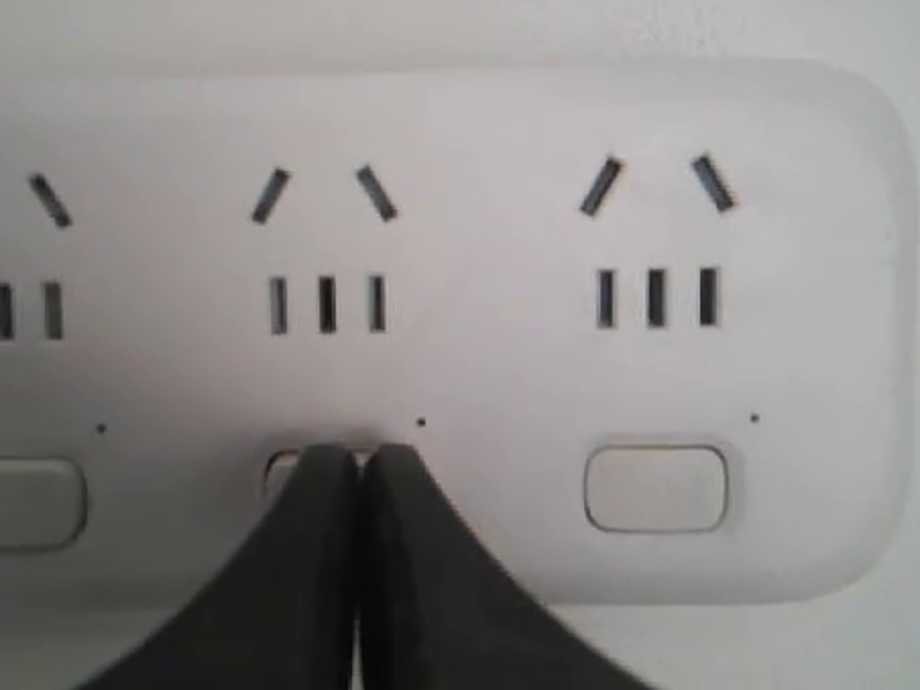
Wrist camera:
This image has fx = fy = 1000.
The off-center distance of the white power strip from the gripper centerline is 3.3 centimeters right.
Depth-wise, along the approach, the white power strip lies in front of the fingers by 1.8 centimeters.
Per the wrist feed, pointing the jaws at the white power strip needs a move up.
